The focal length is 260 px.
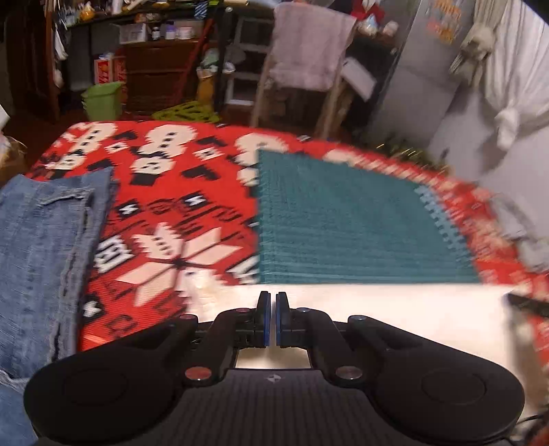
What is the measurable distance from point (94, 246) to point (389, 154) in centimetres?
155.0

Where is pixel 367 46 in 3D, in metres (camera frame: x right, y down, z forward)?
(0.543, -1.138, 1.111)

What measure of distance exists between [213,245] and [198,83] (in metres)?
1.493

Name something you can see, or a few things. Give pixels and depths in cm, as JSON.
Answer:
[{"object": "shelf", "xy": [163, 61], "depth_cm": 112.5}]

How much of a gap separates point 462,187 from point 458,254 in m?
0.247

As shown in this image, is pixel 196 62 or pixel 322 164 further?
pixel 196 62

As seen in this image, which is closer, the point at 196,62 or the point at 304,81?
the point at 304,81

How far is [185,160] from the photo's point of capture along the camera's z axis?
0.287 meters

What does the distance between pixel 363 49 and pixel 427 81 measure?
43.4 centimetres

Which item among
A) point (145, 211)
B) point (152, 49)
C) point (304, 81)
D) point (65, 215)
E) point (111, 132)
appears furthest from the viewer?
point (152, 49)

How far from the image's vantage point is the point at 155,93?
1.269m

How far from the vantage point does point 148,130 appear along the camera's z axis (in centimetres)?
31.9

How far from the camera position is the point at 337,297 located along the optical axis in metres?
0.189

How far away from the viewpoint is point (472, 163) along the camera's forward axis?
3.915ft

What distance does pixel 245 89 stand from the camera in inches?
60.80

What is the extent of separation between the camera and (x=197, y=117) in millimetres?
1237

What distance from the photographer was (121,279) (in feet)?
0.576

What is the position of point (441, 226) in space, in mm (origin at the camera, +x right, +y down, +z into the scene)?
(240, -19, 312)
